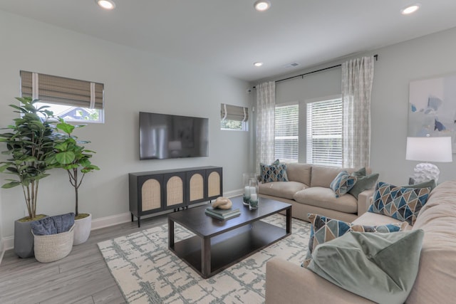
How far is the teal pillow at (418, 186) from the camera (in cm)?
211.7
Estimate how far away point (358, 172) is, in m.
3.176
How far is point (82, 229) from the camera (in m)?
2.605
